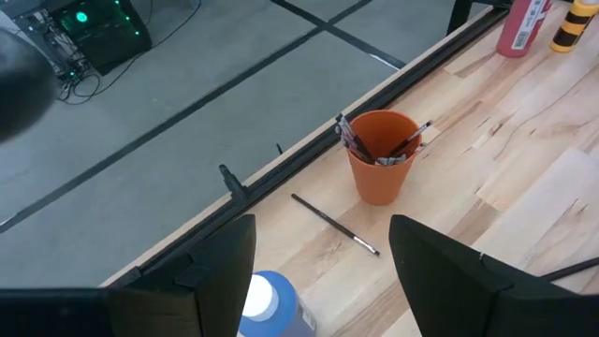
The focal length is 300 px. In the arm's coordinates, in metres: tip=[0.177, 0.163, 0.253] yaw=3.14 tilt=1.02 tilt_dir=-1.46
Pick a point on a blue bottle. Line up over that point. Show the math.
Blue bottle: pixel (271, 304)
Going straight down, the gripper lands: below the picture
Gap right in the picture ≈ -0.050 m
Gap up in the picture ≈ 0.001 m
Picture right, in the arm's axes = (cos(yaw), sin(yaw)) = (cos(3.14), sin(3.14)) = (-1.000, 0.002)
Picture up, in the arm's axes = (-sin(yaw), cos(yaw)) = (-0.002, -1.000)
Move = gap right × picture right + gap up × picture up = -0.050 × (-1.000, 0.002) + 0.001 × (-0.002, -1.000) = (0.050, -0.001) m
Target = tip + move = (0.177, 0.163) + (0.050, -0.001) = (0.227, 0.162) m
Length of the move = √(0.050² + (-0.001)²) = 0.050 m
Lined up before moving (within 0.02 m)? 0.050 ≥ 0.02, so no
